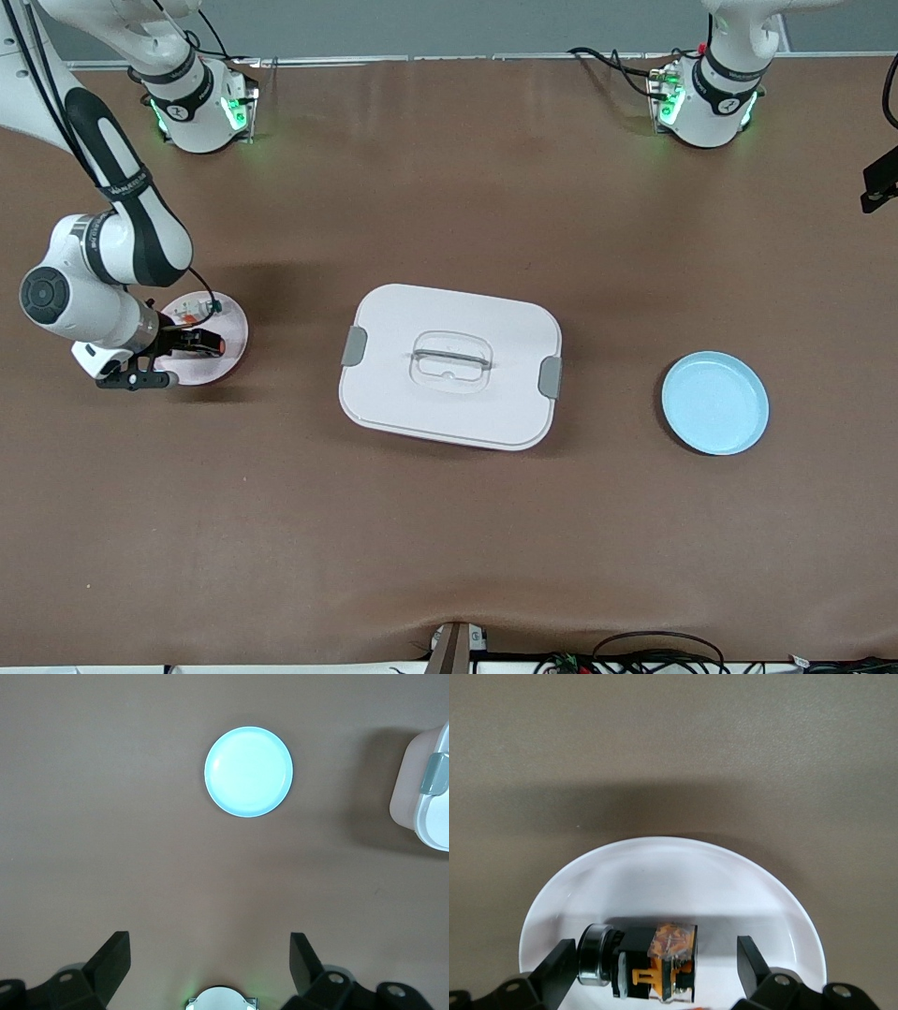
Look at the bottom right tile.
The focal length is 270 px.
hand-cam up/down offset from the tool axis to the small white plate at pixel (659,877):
4 cm up
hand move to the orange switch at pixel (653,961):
0 cm to the left, 0 cm down and 2 cm back
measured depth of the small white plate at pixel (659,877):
16 cm
